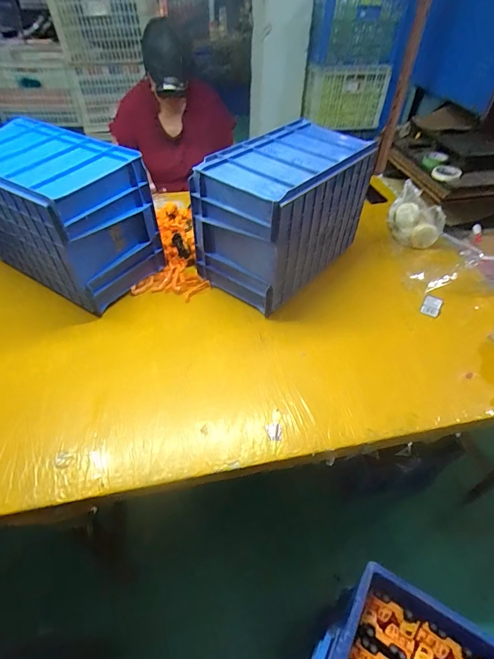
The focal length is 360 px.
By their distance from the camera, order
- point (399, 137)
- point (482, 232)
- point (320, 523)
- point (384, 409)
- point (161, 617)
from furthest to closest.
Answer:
point (399, 137), point (482, 232), point (320, 523), point (161, 617), point (384, 409)

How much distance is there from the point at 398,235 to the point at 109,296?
1.000 m

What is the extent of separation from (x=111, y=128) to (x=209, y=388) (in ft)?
4.834

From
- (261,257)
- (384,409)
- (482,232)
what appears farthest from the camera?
(482,232)

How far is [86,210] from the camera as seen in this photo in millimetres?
830

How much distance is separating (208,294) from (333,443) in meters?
0.547

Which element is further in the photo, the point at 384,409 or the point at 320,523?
the point at 320,523

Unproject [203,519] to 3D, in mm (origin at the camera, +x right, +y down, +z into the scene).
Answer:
(-148, 652, 1238)

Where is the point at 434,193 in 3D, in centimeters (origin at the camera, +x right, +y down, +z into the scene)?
(66.1, -48.1, 127.3)

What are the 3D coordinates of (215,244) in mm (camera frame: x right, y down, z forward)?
(-87, -232, 982)

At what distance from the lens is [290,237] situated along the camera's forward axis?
0.859 metres

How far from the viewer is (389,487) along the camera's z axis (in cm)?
124.3

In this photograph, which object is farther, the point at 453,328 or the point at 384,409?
the point at 453,328

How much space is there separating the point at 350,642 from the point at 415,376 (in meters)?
0.548

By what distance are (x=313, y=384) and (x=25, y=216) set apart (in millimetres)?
787

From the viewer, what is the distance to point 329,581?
1223mm

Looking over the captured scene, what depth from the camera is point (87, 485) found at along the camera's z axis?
0.681 meters

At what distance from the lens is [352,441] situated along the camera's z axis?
748mm

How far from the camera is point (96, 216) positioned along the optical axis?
0.871 meters

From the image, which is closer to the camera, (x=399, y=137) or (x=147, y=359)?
(x=147, y=359)

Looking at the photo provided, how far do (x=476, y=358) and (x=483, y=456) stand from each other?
0.507 m

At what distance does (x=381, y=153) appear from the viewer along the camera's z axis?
5.272 ft

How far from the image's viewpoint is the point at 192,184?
901 millimetres
